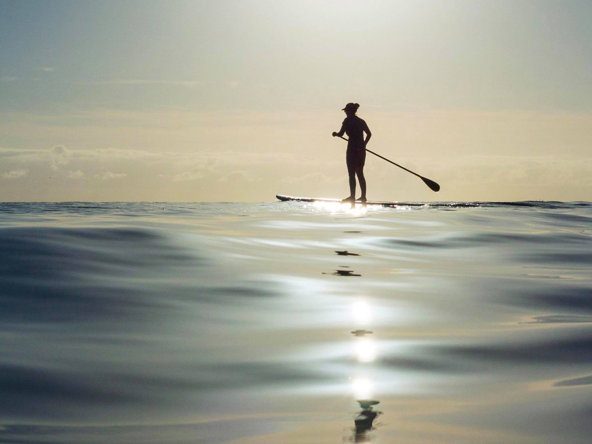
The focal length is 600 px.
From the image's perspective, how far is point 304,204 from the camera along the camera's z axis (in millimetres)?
17764

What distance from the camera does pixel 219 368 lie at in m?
2.55

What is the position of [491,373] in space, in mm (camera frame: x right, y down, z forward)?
(821, 636, 2501)

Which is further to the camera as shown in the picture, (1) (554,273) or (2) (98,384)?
(1) (554,273)

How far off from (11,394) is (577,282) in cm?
405

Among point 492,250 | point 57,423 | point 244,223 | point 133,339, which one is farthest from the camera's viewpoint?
point 244,223

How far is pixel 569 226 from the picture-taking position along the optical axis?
9750 millimetres

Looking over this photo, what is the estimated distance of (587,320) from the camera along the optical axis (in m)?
3.43

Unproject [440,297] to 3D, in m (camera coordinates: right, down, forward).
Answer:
(0.99, 0.52, 4.06)

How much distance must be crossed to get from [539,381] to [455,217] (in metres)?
8.76

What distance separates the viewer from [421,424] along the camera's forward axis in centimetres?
191

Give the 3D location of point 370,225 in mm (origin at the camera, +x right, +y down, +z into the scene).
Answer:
(1140, 49, 9076)

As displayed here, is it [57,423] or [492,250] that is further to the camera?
[492,250]

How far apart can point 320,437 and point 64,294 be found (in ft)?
7.82

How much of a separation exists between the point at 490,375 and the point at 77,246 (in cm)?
360

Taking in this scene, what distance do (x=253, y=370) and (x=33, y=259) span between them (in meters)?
2.55

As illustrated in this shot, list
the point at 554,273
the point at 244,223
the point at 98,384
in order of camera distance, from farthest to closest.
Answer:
the point at 244,223 > the point at 554,273 > the point at 98,384

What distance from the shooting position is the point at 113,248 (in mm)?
5131

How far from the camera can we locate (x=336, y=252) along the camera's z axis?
616 centimetres

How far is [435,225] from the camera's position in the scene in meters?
9.13

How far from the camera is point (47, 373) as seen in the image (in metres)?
2.40

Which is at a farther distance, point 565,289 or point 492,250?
point 492,250

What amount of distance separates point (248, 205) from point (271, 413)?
52.8 ft
